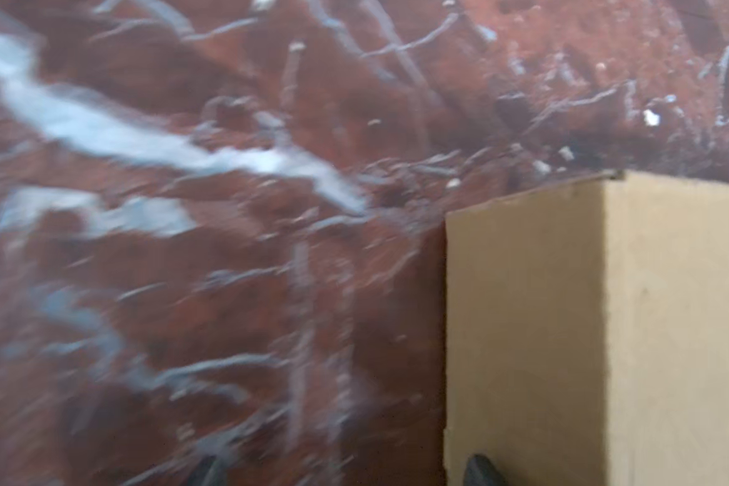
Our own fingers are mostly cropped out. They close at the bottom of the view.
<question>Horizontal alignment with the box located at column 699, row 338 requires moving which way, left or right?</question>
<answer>right</answer>
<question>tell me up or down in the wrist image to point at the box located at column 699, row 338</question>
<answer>up</answer>
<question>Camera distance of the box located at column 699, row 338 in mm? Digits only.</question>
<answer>76</answer>
